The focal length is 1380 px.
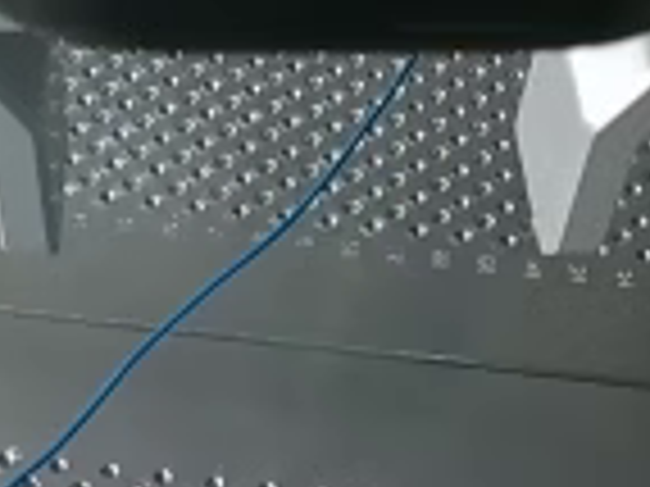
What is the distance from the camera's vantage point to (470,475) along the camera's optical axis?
0.543 metres

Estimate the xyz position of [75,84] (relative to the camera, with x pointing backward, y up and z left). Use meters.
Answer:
(-0.658, 0.077, 0.121)

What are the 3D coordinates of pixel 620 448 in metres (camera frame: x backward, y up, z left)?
(-0.561, -0.080, -0.115)

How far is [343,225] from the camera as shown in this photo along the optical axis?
62.0 centimetres

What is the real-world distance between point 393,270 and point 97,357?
136 millimetres

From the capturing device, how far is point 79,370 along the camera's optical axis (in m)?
0.550

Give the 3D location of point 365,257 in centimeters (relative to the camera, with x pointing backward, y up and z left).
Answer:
(-61.0, -0.6, -1.8)

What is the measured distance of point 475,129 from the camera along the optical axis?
672mm

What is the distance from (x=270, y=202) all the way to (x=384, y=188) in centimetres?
5.4

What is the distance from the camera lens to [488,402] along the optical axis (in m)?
0.567

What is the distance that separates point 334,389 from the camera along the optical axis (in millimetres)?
561

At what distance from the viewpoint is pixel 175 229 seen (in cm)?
60.6

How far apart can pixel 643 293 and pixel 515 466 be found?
0.113 m

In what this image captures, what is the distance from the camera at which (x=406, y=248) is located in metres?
0.617

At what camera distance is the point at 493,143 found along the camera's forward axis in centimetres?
66.7

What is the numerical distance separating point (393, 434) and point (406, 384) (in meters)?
0.025

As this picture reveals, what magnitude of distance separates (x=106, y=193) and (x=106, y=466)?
14.1 centimetres
